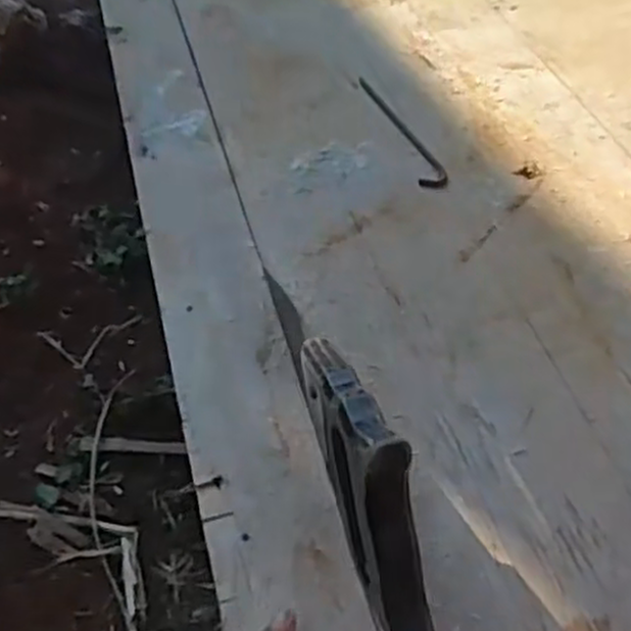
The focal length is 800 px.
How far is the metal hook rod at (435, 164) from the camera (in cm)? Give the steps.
Opposite edges: (363, 77), (430, 189)
Real size ~ 14.3 cm
Apparent size = sqrt((430 - 363)**2 + (189 - 77)**2) = 131 px
Distance = focal length * real size / apparent size = 800 * 14.3 / 131 = 87.3 cm
